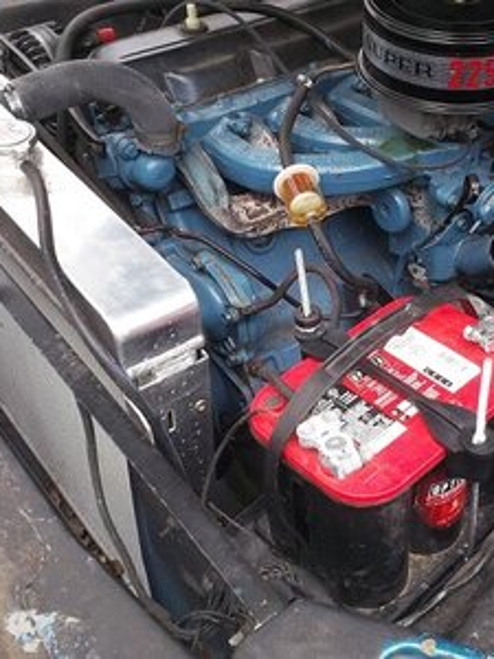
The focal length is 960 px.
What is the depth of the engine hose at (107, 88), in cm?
115.5
